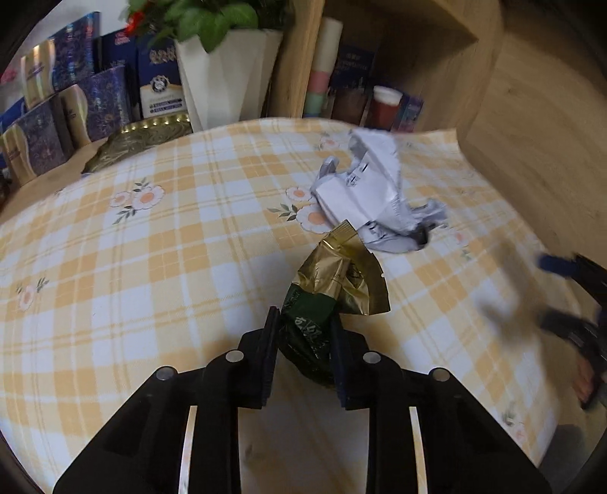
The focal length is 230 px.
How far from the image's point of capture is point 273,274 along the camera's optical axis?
0.550 ft

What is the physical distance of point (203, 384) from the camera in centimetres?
6.2

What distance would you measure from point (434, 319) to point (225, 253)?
17.5 centimetres

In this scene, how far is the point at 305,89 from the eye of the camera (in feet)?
0.954

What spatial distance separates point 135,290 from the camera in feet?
0.451

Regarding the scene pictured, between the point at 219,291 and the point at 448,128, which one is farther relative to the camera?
the point at 448,128

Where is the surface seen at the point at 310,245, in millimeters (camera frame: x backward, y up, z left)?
(-191, 6, -7)

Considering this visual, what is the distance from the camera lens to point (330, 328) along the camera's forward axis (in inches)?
4.28

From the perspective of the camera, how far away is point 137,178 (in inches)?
8.46

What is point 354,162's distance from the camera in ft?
0.631

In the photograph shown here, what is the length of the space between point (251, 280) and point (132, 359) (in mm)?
101

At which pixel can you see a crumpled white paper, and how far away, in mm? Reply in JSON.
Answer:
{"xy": [364, 194], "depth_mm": 179}

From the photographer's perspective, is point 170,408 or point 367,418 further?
point 367,418

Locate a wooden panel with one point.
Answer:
[550,133]

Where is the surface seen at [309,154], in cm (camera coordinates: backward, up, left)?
(-29.3, 13.1, -0.9)

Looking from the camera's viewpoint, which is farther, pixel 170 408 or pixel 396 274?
pixel 396 274

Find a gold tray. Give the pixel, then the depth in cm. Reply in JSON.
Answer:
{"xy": [140, 141], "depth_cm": 32.8}

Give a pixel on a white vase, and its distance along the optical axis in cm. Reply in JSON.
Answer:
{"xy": [228, 72], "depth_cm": 24.2}

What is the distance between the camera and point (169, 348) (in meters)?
0.120

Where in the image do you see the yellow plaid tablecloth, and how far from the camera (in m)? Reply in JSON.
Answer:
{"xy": [152, 266], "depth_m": 0.152}

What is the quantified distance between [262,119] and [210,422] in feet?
1.213

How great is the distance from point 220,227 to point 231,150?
5.41 inches
